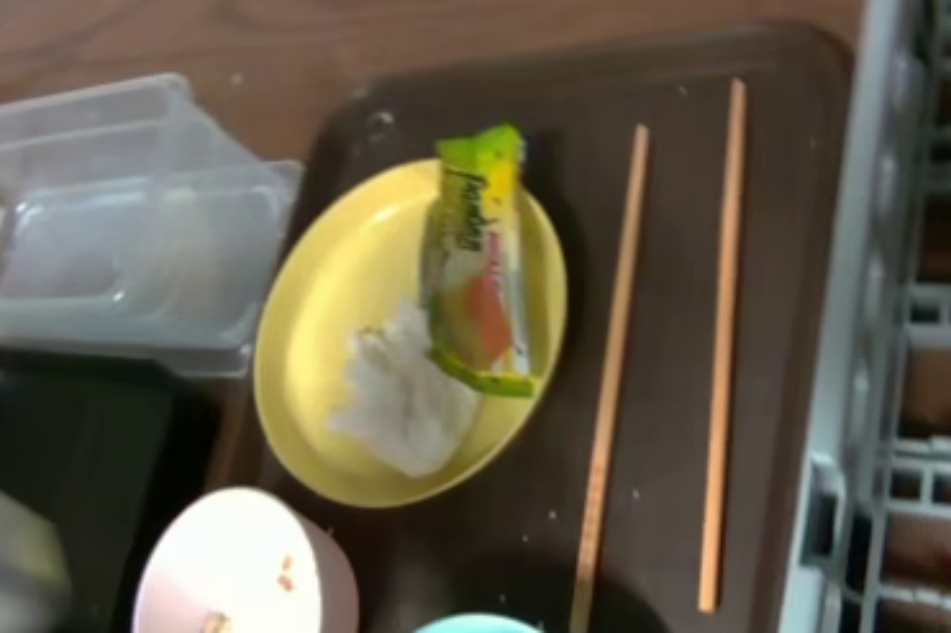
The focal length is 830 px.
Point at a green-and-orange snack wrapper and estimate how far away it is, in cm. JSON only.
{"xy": [483, 254], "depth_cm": 39.3}
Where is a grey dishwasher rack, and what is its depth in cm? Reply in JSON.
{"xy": [847, 462], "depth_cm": 24.2}
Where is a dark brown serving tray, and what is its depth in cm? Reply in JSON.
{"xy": [788, 206], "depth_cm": 35.1}
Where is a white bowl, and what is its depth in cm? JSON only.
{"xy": [175, 588], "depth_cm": 42.9}
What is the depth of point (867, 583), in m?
0.292
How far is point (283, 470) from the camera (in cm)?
45.4
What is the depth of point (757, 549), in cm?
32.2
